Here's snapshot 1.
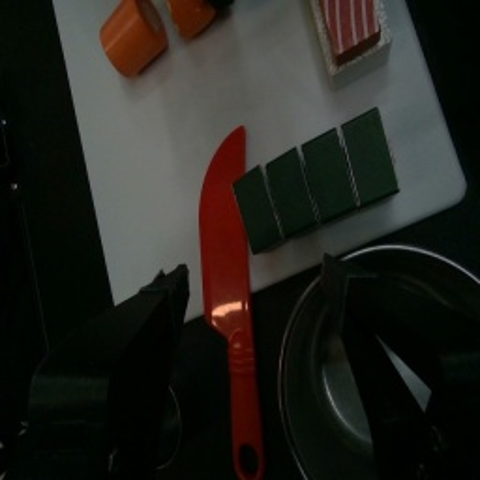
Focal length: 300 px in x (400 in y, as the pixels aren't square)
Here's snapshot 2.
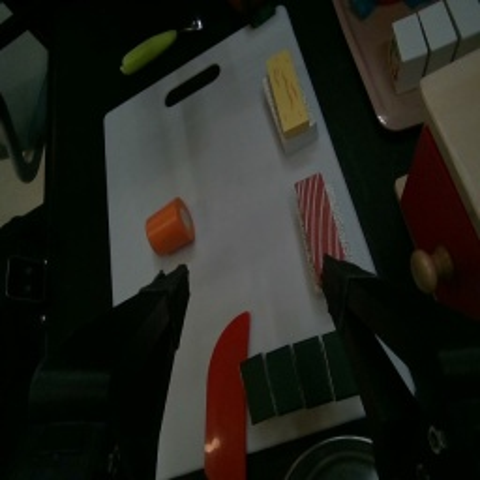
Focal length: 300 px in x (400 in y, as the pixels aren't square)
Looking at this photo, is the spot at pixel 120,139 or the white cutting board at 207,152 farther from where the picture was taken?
the spot at pixel 120,139

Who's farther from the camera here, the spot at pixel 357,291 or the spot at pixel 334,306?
the spot at pixel 334,306

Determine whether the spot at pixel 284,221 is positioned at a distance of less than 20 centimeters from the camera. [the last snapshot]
no

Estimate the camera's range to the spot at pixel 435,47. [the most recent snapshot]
approximately 24.3 centimeters

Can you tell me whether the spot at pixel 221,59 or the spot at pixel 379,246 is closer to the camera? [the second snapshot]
the spot at pixel 379,246

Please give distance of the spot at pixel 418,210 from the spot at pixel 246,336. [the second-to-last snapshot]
approximately 12.5 centimeters

